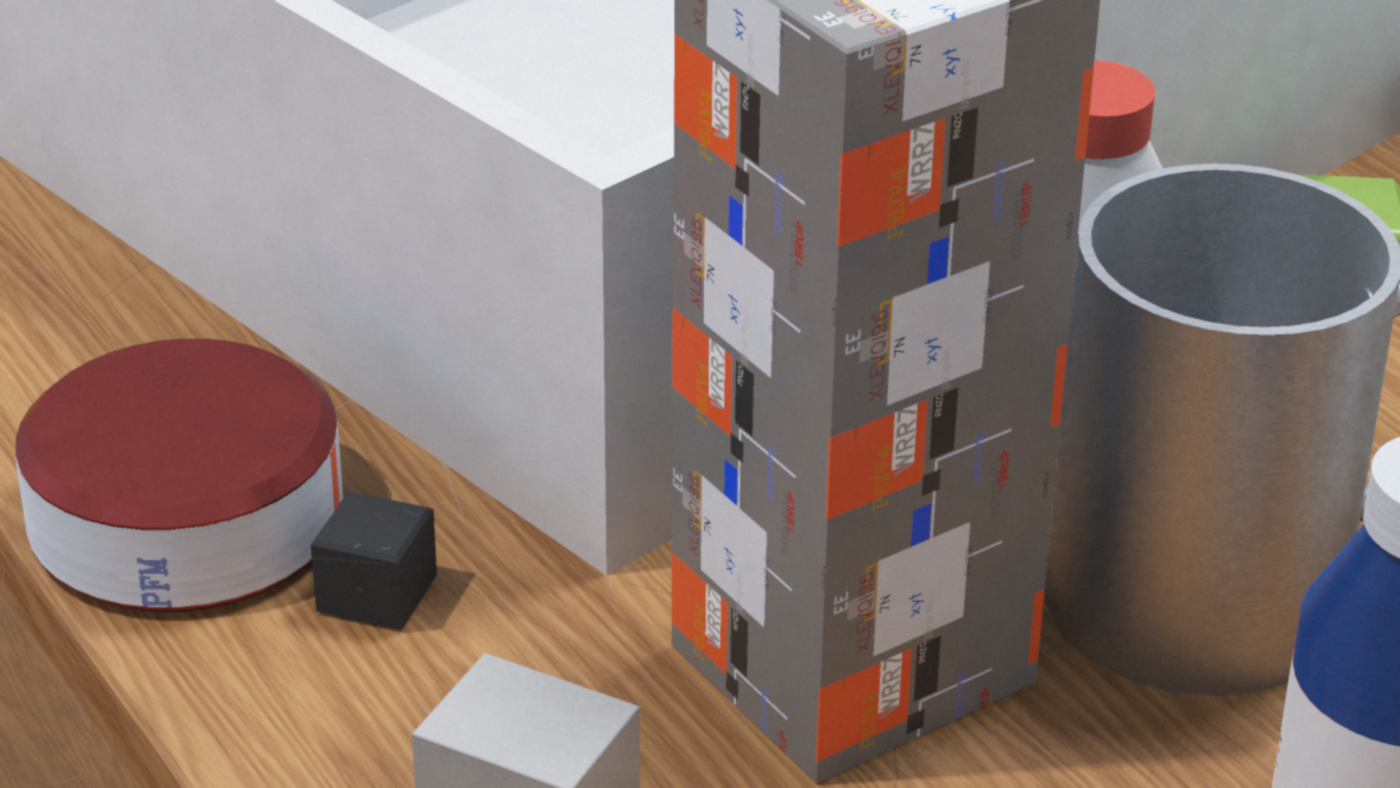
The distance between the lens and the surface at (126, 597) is 78.2 cm.
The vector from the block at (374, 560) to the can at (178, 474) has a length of 5.7 cm.
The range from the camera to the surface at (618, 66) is 102.8 cm.
